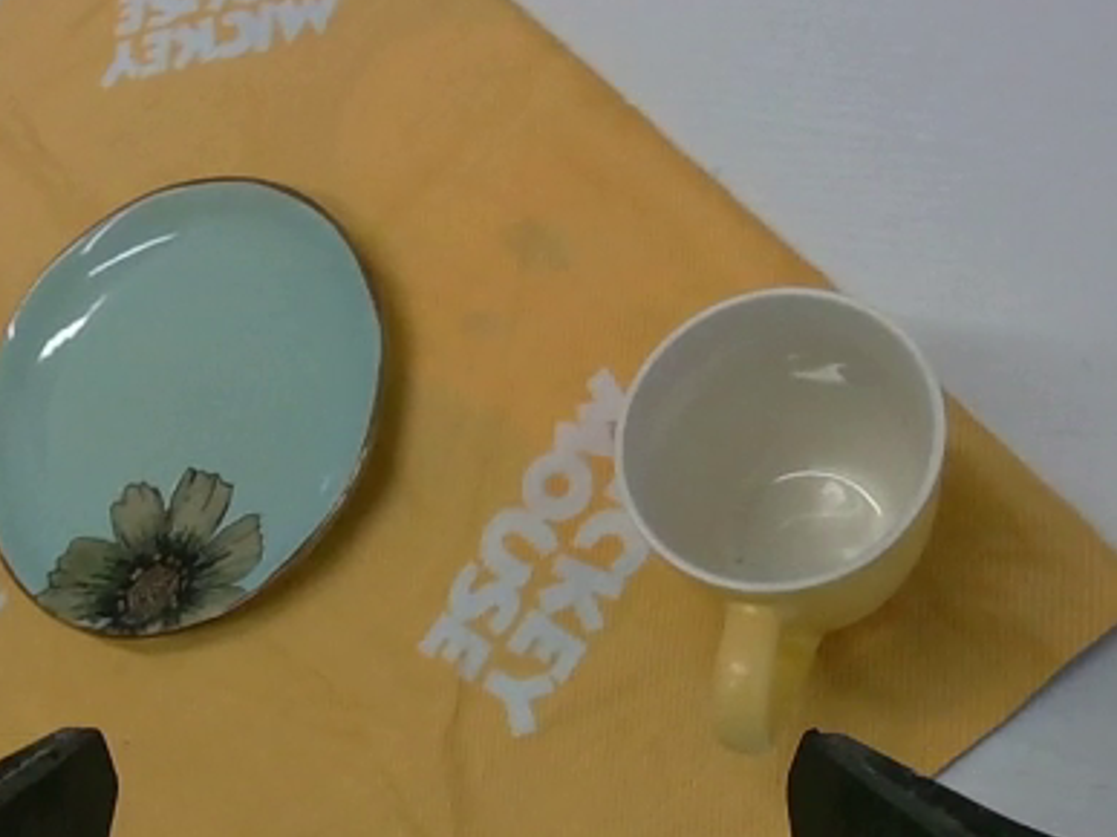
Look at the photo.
I'm wondering whether the plate near (186, 365) is less wide than 0.098 m.
Answer: no
Depth-wise, which is further back, the cup near (783, 428) or the plate near (186, 365)?
Answer: plate
